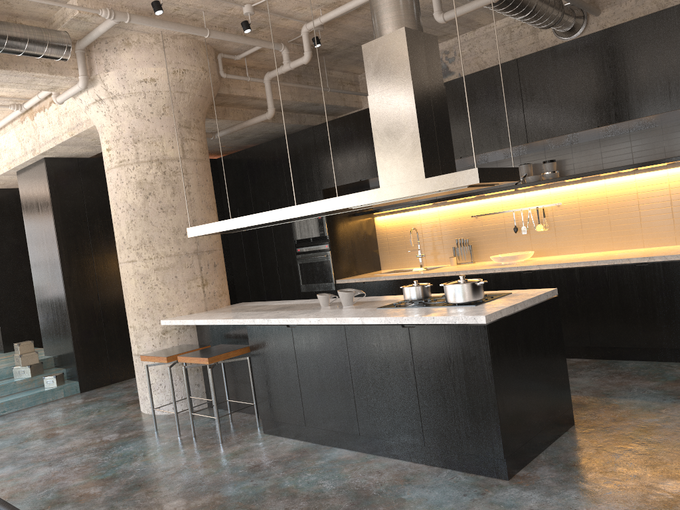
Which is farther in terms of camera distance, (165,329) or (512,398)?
(165,329)

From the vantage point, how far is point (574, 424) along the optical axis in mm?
4043

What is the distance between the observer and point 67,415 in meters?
6.40

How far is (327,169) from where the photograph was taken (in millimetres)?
7728

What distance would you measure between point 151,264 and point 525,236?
4.29 meters

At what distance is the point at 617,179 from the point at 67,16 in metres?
5.58

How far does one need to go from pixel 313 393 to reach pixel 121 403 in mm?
3273

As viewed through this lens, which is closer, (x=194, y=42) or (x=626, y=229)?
(x=194, y=42)

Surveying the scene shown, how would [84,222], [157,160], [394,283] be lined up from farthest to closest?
[84,222] → [394,283] → [157,160]

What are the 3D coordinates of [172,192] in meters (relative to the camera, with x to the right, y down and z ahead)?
(-1.66, -0.62, 5.84)

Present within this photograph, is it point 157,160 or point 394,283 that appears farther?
point 394,283

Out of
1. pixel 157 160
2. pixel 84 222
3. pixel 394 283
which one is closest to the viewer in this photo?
pixel 157 160

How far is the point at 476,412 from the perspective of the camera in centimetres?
341

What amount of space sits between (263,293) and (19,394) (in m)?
3.44

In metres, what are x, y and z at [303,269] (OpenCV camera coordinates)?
(-0.51, 0.20, 8.26)

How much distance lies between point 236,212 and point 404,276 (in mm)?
3269

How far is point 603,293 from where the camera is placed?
18.2ft

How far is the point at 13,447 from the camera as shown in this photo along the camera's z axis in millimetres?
5419

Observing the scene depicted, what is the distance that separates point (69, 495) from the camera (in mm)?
4043

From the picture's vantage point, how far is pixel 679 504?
111 inches

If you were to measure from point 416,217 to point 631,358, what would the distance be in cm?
345

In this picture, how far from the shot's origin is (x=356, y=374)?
13.2 ft

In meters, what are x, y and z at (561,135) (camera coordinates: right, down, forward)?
(2.12, -1.14, 5.63)
